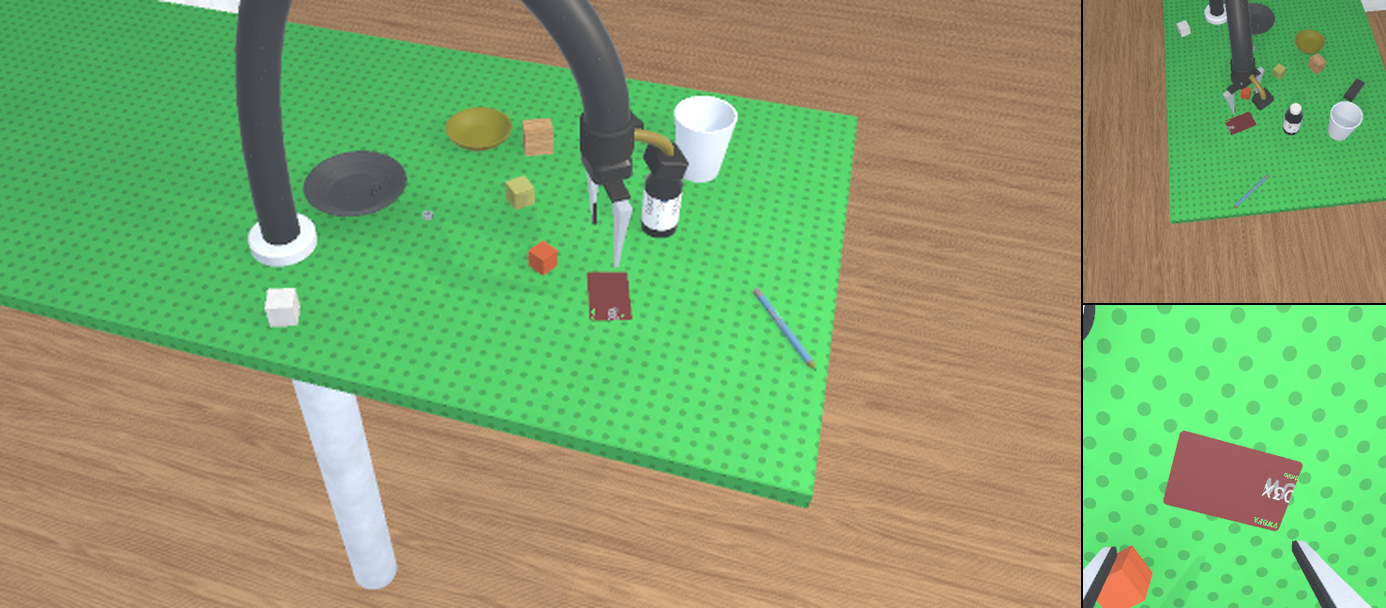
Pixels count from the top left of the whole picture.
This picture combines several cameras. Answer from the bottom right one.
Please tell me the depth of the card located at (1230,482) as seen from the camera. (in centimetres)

About 18.7 centimetres.

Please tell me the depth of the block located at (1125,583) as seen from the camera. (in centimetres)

About 16.7 centimetres.

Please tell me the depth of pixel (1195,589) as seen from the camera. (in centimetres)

About 20.6 centimetres.

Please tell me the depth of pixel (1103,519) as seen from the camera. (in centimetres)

About 18.4 centimetres.

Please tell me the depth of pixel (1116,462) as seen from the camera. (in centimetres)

About 17.6 centimetres.

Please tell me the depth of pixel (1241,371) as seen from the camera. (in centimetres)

About 17.1 centimetres.

